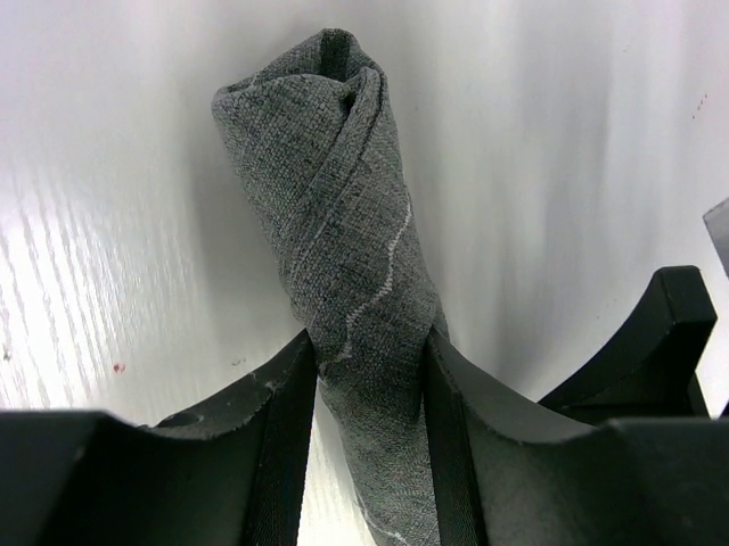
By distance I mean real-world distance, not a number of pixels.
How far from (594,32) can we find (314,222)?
15.4cm

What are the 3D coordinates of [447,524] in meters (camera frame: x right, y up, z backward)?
(0.016, -0.051, -0.091)

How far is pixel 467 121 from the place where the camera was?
171mm

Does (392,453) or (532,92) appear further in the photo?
(532,92)

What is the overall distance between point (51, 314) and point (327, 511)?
0.419 ft

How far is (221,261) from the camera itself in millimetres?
146

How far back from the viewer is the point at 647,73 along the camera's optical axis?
0.202 m

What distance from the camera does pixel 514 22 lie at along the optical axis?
0.170 m

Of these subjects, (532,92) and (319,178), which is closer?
(319,178)

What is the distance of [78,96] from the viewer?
121 millimetres

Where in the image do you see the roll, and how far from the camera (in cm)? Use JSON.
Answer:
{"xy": [342, 206], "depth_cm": 11.9}

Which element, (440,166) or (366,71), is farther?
(440,166)

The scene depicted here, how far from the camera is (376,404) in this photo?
137 mm

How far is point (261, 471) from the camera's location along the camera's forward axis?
0.071 metres

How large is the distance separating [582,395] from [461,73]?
128mm

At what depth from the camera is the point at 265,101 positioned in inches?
4.48

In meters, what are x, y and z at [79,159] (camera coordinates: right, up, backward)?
(-0.082, 0.032, -0.124)

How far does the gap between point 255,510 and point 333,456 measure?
11.7 centimetres
